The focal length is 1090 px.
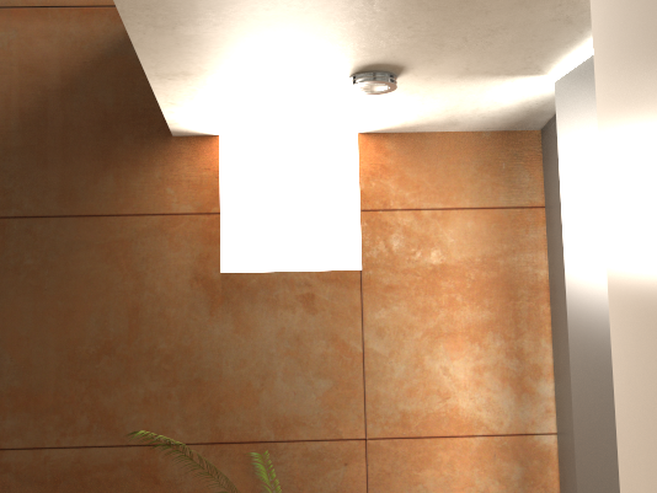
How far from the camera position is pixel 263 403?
457cm

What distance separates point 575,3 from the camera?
3.26 metres

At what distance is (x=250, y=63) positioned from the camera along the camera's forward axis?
375 centimetres

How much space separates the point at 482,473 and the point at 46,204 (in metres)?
2.17

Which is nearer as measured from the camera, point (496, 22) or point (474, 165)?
point (496, 22)

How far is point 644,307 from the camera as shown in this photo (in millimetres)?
2748

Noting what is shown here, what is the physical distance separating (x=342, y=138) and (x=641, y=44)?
2.22 metres

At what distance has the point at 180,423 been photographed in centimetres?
454

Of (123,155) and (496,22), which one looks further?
(123,155)

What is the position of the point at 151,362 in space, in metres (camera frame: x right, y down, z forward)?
(-0.74, 0.49, 4.58)

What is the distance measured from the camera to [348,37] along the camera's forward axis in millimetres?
3512

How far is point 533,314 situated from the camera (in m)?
4.66

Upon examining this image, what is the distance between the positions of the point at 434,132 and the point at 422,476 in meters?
1.48

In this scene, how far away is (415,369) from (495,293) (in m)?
0.48

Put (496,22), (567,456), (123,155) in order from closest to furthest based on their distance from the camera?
(496,22) → (567,456) → (123,155)

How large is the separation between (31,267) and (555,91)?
2274mm

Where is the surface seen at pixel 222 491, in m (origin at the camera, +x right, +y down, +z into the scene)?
(-0.44, 1.01, 4.51)

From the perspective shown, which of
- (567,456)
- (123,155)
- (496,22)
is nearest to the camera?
(496,22)

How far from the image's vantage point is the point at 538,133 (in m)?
4.77

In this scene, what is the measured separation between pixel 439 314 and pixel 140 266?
1.29m

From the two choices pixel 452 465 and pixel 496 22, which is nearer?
pixel 496 22

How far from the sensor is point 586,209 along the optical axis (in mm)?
3697

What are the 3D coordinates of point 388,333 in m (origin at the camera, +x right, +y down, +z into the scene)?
(0.25, 0.37, 4.62)
